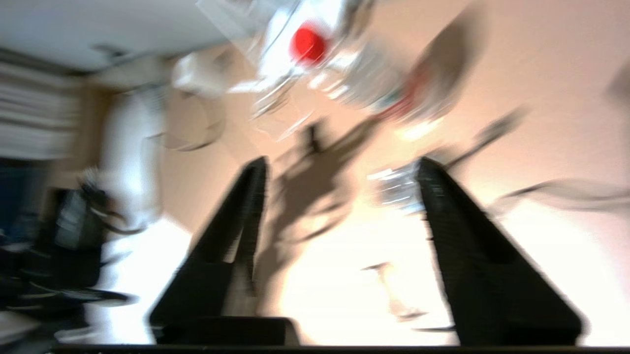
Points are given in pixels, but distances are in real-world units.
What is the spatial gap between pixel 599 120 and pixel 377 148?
0.780 feet

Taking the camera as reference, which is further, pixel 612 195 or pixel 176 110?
pixel 176 110

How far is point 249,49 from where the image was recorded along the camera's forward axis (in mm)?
735

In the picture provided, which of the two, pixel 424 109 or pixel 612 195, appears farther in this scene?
pixel 424 109

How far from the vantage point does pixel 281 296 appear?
21.54 inches

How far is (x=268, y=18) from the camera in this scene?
24.40 inches

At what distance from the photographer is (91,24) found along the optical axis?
779 mm

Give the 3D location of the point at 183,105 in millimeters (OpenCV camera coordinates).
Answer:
(-375, -206, 905)

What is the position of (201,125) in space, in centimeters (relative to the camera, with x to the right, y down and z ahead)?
(-32.1, -15.0, 89.5)

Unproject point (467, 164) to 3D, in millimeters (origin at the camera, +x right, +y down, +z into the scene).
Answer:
(173, -15, 357)

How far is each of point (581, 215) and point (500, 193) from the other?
6.9cm

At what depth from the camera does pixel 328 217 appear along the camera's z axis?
517mm

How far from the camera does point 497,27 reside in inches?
13.54

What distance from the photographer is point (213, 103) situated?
2.851 ft

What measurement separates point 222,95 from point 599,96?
0.756 m

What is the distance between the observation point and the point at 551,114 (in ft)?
0.991

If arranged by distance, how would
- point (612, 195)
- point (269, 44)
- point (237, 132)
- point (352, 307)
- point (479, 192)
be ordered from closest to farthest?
point (612, 195)
point (479, 192)
point (352, 307)
point (269, 44)
point (237, 132)

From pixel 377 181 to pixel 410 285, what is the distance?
0.470 feet

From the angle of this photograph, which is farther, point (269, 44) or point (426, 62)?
point (269, 44)

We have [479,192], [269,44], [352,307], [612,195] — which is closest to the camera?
[612,195]

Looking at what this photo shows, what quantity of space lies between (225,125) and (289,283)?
45.1 cm

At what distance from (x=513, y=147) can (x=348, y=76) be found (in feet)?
0.615

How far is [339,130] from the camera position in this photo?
508 mm
